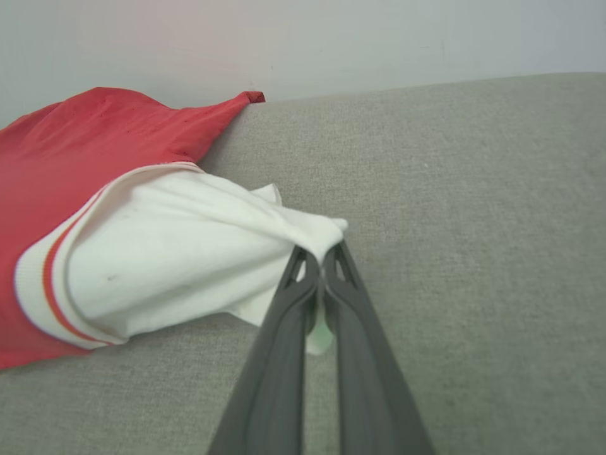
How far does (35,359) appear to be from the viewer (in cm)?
16.3

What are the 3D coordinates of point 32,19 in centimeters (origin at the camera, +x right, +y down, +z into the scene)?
(-36.9, -28.3, 41.0)

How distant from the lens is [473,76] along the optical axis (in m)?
0.416

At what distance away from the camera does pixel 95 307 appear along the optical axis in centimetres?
13.1

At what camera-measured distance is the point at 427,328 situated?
5.61 inches

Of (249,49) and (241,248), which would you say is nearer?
(241,248)

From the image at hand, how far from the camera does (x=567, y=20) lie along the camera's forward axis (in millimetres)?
348

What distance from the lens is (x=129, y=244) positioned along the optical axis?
0.128 meters

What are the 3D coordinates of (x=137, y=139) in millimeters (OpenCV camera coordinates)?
(-146, -78, 277)

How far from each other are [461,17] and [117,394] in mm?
492

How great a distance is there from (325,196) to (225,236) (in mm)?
95

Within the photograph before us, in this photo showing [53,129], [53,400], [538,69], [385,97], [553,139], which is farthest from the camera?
[538,69]

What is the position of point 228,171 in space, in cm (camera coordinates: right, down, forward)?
(-5.6, -4.2, 23.5)

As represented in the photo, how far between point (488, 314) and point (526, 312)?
0.018m

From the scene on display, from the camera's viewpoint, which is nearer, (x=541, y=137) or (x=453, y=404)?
(x=453, y=404)

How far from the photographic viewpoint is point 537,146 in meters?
0.204

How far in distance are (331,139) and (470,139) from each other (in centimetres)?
10.3

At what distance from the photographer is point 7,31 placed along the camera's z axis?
42.6 centimetres

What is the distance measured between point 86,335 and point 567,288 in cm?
22.6

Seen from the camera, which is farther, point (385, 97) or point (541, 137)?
point (385, 97)

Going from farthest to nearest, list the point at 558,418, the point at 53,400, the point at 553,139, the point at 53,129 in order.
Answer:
the point at 53,129 > the point at 553,139 > the point at 53,400 > the point at 558,418

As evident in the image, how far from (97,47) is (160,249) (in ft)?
1.543

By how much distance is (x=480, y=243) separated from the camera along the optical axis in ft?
0.539
